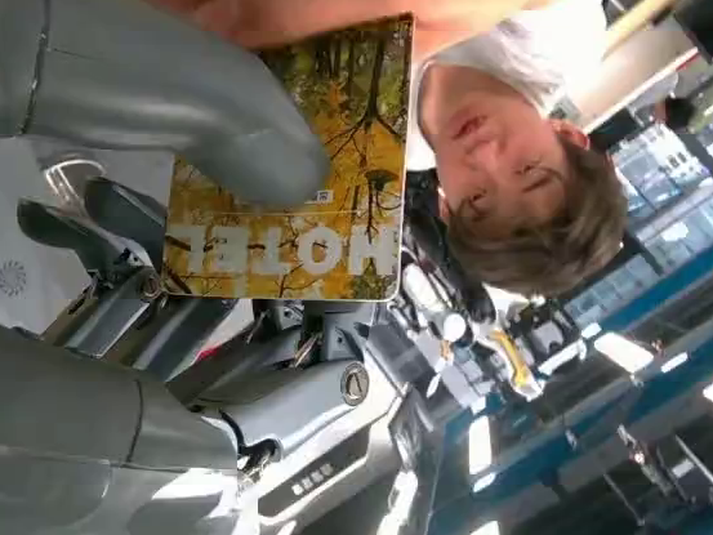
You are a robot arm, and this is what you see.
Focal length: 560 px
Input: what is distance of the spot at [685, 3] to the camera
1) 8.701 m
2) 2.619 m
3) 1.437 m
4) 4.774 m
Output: 2) 2.619 m
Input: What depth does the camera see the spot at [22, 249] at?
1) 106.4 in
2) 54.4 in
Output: 2) 54.4 in
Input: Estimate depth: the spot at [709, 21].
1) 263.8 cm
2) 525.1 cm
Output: 1) 263.8 cm
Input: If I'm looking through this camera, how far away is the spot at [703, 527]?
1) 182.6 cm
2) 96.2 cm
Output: 1) 182.6 cm
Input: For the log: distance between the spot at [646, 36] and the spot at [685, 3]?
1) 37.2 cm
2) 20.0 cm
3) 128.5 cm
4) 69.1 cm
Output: 2) 20.0 cm
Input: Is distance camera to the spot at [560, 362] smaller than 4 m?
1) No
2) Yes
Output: 2) Yes
